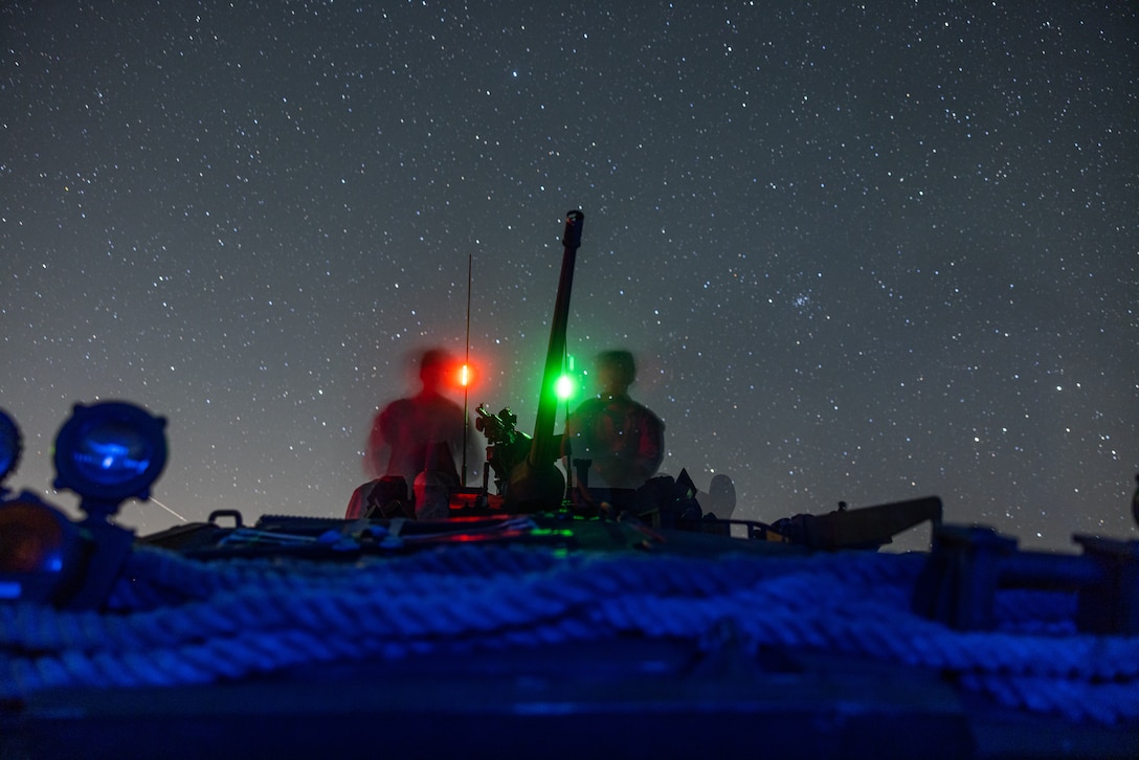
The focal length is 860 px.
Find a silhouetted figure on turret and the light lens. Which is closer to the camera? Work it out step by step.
Silhouetted figure on turret: at (416, 446), depth ≈ 455.0 cm
Light lens: at (111, 451), depth ≈ 159.1 cm
Comparison: 159.1 < 455.0
Closer to the camera: light lens
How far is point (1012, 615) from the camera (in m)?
1.660
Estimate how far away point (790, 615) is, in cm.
148.6
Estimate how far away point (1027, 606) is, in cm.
166.8
